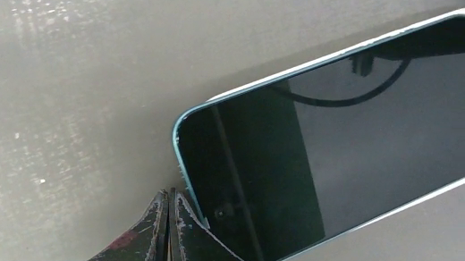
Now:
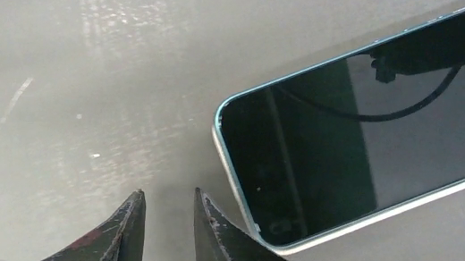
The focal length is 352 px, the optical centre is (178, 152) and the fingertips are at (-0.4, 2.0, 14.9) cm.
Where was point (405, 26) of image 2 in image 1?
[368, 25]
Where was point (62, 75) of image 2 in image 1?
out of view
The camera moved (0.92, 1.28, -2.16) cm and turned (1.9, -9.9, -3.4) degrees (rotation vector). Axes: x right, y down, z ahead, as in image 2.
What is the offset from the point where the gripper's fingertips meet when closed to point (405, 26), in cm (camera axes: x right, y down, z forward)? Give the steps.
In image 1: (368, 25)
Lens distortion: small
Corrected for the turn = (368, 25) rotated by (-1.9, 9.9, 3.4) degrees = (461, 38)
Disparity in x = 461 - 405 = 56 px
Pixels from centre = 461 - 178 = 283 px
Depth = (focal length × move right - pixels from centre × move ahead) / disparity = (352 × 0.92 - 283 × (-2.16)) / 56 = (323.84 - (-611.28)) / 56 = 935.12 / 56 = 16.7 cm
Right of the camera ≈ 10.9 cm
Down from the camera ≈ -6.1 cm
From the fingertips = (right, down, depth) - fingertips = (10.9, -6.1, 16.7) - (-0.4, 2.0, 14.9) = (11.3, -8.1, 1.8) cm
If I closed now, would that point be between the fingertips? no
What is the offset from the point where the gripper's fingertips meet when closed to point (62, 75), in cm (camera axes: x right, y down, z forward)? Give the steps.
In image 1: out of view, so can't triangulate
Depth by eye ≈ 17.8 cm
Right of the camera = (x - centre x) × depth / focal length = (62 - 178) × 17.8 / 352 = -5.9 cm
Down from the camera = (y - centre y) × depth / focal length = (75 - 152) × 17.8 / 352 = -3.9 cm
From the fingertips = (right, down, depth) - fingertips = (-5.9, -3.9, 17.8) - (-0.4, 2.0, 14.9) = (-5.5, -5.9, 2.9) cm
If I closed now, would that point be between the fingertips? no
